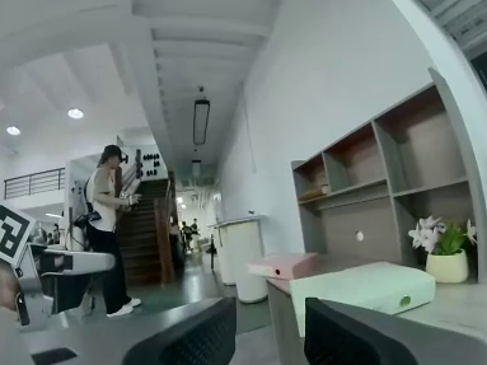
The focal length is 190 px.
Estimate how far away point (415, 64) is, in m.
0.506
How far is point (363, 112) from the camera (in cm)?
78.2
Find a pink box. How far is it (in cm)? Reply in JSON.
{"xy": [284, 266], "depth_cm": 78.7}
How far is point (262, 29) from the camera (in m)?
1.403
